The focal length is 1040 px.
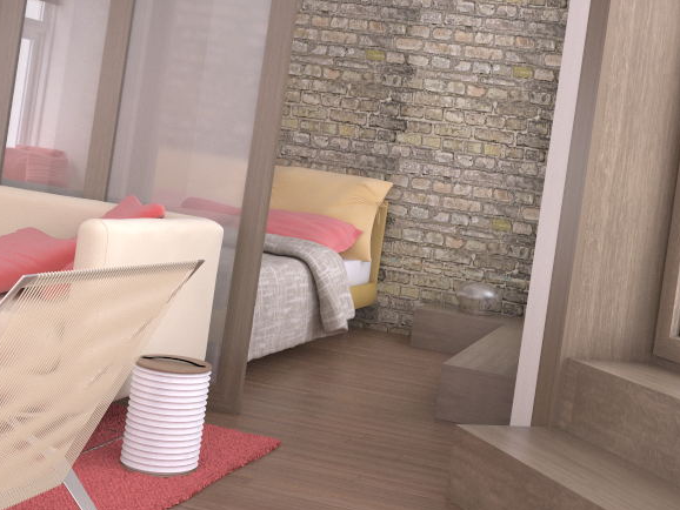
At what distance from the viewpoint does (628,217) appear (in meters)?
3.58

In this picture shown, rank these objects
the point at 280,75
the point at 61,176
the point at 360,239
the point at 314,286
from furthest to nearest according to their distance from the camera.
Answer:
the point at 360,239, the point at 314,286, the point at 61,176, the point at 280,75

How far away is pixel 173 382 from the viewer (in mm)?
3223

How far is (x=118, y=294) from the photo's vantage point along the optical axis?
6.89 ft

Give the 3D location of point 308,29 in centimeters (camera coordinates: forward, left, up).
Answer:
(704, 21, 153)

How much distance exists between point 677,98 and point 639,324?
82 cm

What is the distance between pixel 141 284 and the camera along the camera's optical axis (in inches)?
86.5

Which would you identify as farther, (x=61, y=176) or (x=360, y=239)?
(x=360, y=239)

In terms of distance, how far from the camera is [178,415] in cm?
324

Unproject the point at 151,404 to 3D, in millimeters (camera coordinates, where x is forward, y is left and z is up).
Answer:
(3232, 563, -447)

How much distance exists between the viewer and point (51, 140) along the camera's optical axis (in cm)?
447

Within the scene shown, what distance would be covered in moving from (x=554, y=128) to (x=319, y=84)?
3482 mm

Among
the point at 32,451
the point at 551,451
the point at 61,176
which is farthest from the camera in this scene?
the point at 61,176

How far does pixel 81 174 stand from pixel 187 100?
0.58 metres

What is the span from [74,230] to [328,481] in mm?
1436

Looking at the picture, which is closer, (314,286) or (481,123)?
(314,286)

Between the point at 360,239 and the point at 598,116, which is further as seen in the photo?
the point at 360,239

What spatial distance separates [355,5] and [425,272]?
1.85 meters

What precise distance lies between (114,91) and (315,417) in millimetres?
1563

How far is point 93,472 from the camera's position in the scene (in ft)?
10.5

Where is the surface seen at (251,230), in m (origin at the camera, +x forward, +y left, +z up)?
(4.14, 0.35, 0.10)

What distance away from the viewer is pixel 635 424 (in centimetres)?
320

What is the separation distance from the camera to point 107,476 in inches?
126
